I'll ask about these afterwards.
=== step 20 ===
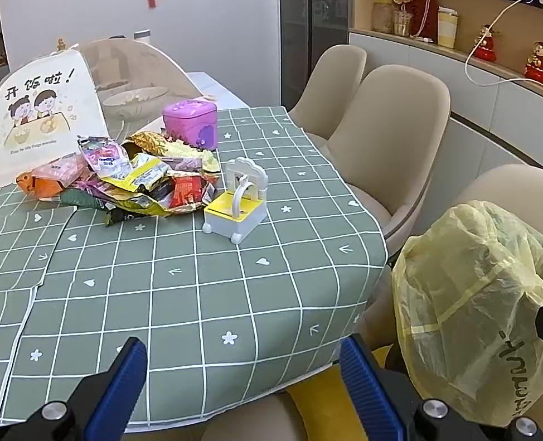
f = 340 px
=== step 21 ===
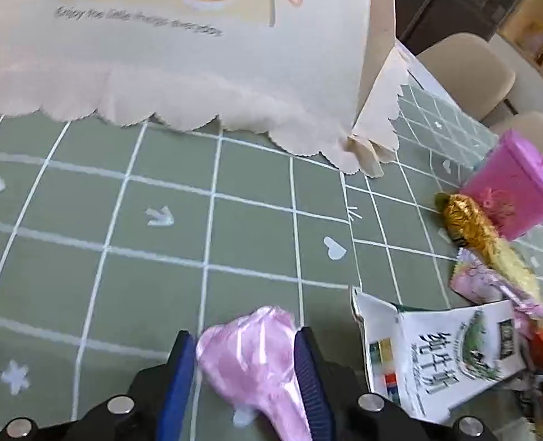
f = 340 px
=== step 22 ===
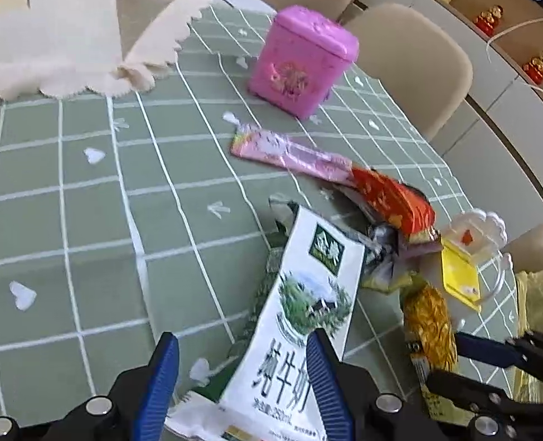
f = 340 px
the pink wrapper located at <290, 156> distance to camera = 11.1 inches
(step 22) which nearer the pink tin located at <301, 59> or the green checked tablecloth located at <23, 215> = The green checked tablecloth
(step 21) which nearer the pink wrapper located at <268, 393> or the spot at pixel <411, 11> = The pink wrapper located at <268, 393>
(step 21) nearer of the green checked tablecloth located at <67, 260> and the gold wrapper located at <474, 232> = The green checked tablecloth
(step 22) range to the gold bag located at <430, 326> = 8.1 inches
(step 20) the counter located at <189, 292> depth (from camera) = 13.3 inches
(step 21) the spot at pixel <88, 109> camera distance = 7.5 inches
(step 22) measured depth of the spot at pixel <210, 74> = 12.6 inches
